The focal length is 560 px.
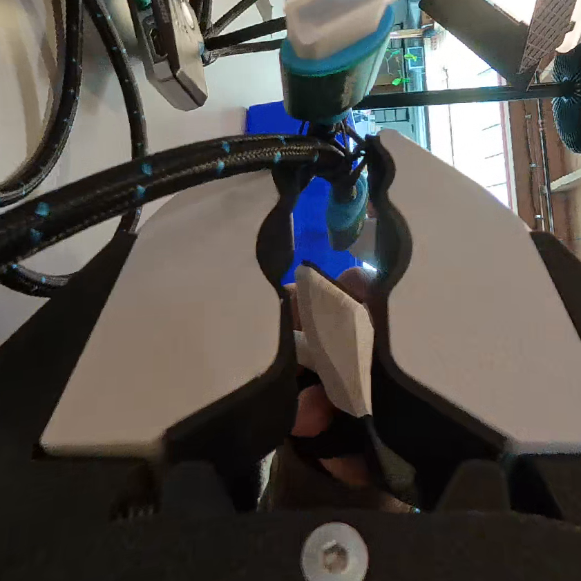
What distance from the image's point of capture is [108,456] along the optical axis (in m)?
0.069

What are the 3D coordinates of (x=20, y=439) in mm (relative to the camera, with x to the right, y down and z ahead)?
(-30, 15, 71)

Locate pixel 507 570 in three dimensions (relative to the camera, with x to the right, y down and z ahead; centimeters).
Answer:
(1.9, 2.4, 5.3)

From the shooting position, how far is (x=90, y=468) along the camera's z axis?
6.8cm

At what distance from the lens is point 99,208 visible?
82 mm

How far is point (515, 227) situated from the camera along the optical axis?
9.2 centimetres

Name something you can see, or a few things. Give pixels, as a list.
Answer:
- black braided cable (134, 182)

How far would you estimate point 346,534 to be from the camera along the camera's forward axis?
0.188ft

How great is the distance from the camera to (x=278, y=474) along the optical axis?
25.7 cm

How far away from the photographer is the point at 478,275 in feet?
0.276

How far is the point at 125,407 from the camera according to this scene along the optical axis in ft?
0.239
